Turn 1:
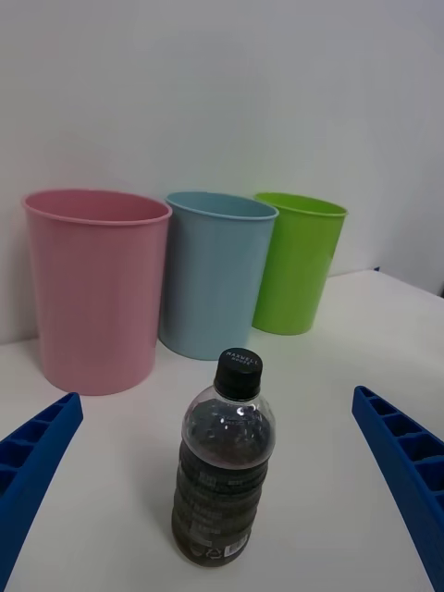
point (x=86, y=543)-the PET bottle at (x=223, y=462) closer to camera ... the PET bottle at (x=223, y=462)
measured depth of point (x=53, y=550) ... 11 in
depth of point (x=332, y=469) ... 16 in
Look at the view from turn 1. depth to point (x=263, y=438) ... 10 in
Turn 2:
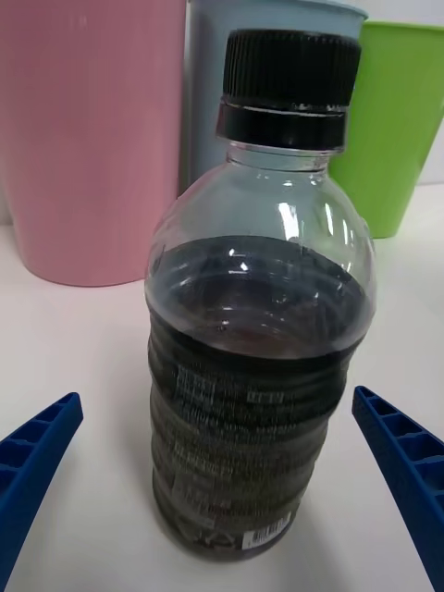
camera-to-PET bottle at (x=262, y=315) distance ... 3 in
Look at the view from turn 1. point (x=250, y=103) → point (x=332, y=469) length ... 21 in
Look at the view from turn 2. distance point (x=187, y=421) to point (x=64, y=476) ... 4 in
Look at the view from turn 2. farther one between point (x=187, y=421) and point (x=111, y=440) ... point (x=111, y=440)
